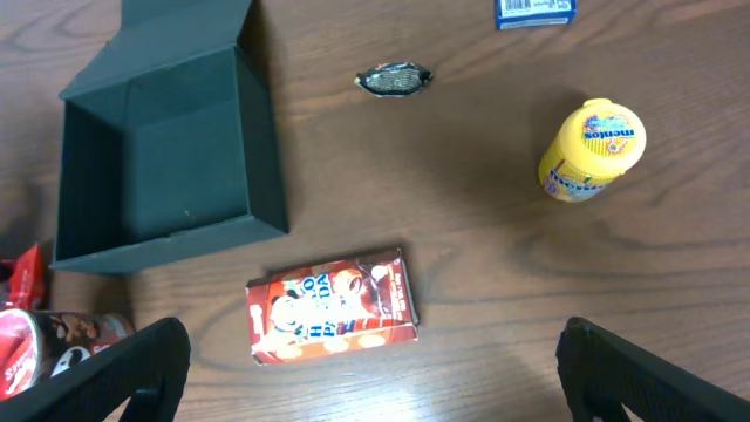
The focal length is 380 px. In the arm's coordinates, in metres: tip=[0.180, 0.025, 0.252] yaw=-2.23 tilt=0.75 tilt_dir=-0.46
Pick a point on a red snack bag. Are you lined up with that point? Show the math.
Red snack bag: at (329, 308)
Going straight down, the gripper lands at: (425, 334)
Offset right in the picture ~ -0.077 m
Offset up in the picture ~ 0.020 m
Picture right, in the arm's axes = (cos(yaw), sin(yaw)) = (cos(-2.23), sin(-2.23)) = (-0.612, -0.790)
Picture up, in the arm's axes = (-sin(yaw), cos(yaw)) = (0.790, -0.612)
Move = offset right * picture right + offset up * picture up = -0.077 * (-0.612, -0.790) + 0.020 * (0.790, -0.612) = (0.063, 0.049) m
New position = tip + move = (0.180, 0.025) + (0.063, 0.049) = (0.243, 0.074) m
Distance to move = sqrt(0.063**2 + 0.049**2) = 0.080 m
Lined up (within 0.02 m)? 0.080 >= 0.02, so no
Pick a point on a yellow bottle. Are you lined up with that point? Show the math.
Yellow bottle: at (598, 147)
Going straight down, the gripper lands at: (425, 334)
Offset right in the picture ~ 0.132 m
Offset up in the picture ~ 0.129 m
Picture right, in the arm's axes = (cos(yaw), sin(yaw)) = (cos(-2.23), sin(-2.23)) = (-0.612, -0.790)
Picture up, in the arm's axes = (-sin(yaw), cos(yaw)) = (0.790, -0.612)
Move = offset right * picture right + offset up * picture up = 0.132 * (-0.612, -0.790) + 0.129 * (0.790, -0.612) = (0.021, -0.183) m
New position = tip + move = (0.180, 0.025) + (0.021, -0.183) = (0.201, -0.158) m
Distance to move = sqrt(0.021**2 + (-0.183)**2) = 0.184 m
Lined up (within 0.02 m)? 0.184 >= 0.02, so no
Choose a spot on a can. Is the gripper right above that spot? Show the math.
Can: at (50, 340)
Going straight down, the gripper lands at: (425, 334)
Offset right in the picture ~ -0.297 m
Offset up in the picture ~ -0.007 m
Picture right, in the arm's axes = (cos(yaw), sin(yaw)) = (cos(-2.23), sin(-2.23)) = (-0.612, -0.790)
Picture up, in the arm's axes = (-sin(yaw), cos(yaw)) = (0.790, -0.612)
Move = offset right * picture right + offset up * picture up = -0.297 * (-0.612, -0.790) + (-0.007) * (0.790, -0.612) = (0.176, 0.239) m
New position = tip + move = (0.180, 0.025) + (0.176, 0.239) = (0.356, 0.264) m
Distance to move = sqrt(0.176**2 + 0.239**2) = 0.297 m
Lined up (within 0.02 m)? 0.297 >= 0.02, so no
